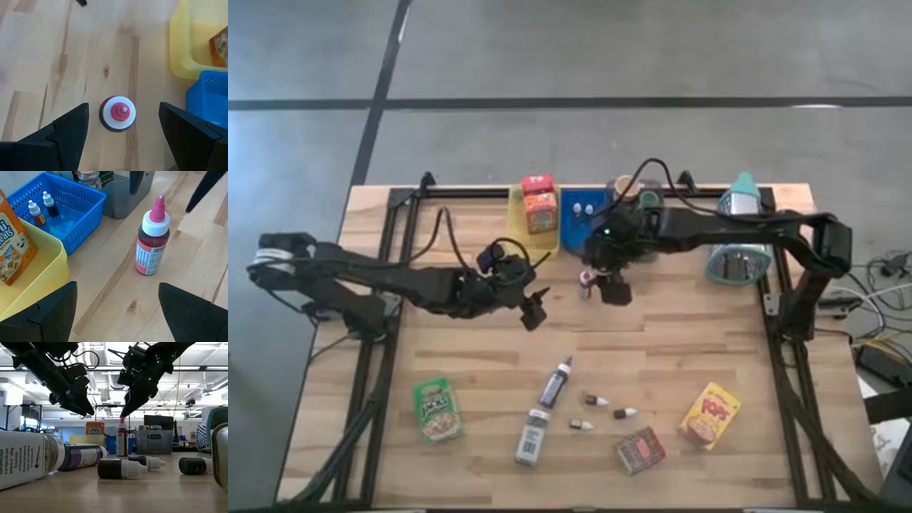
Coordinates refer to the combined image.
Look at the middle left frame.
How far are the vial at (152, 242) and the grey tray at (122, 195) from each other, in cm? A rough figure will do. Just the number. 12
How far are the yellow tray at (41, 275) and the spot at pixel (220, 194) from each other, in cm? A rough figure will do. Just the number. 35
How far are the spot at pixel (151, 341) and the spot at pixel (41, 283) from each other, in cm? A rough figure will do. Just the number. 14
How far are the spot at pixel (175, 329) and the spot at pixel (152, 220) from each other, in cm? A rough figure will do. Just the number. 11
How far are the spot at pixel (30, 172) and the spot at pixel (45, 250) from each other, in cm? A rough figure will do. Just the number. 223
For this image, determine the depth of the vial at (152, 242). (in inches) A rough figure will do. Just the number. 7
